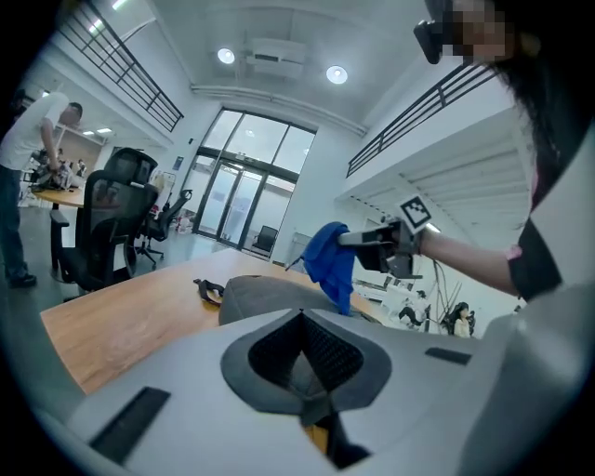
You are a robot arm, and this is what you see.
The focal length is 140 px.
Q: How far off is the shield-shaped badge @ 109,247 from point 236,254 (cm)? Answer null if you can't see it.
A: null
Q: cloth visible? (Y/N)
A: Y
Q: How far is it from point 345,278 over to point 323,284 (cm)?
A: 4.6cm
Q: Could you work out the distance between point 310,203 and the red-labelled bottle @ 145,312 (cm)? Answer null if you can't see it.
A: null
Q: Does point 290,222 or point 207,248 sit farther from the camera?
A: point 290,222
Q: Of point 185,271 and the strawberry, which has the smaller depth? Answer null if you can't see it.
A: null
